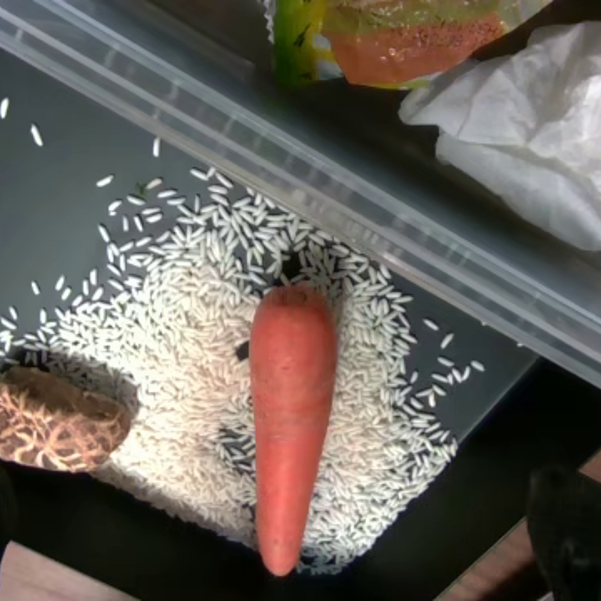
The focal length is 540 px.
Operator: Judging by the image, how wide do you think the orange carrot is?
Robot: Roughly 25 millimeters.
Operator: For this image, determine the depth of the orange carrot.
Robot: Roughly 176 millimeters.
